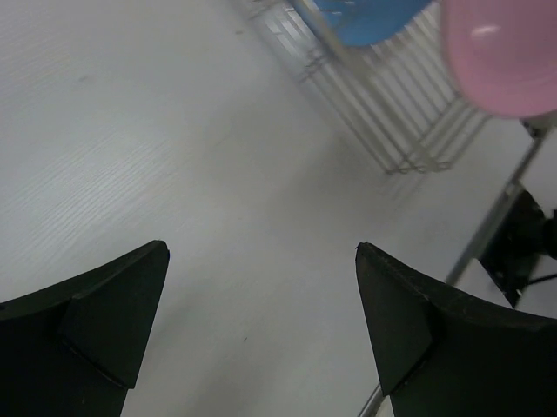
| range to the point at (379, 301) (millimeters) | 116 |
| range to the rack at pixel (392, 114) (millimeters) | 532 |
| range to the pink plate at pixel (505, 61) (millimeters) | 234 |
| range to the blue plate at pixel (365, 17) (millimeters) | 462 |
| range to the point at (442, 279) (millimeters) | 530 |
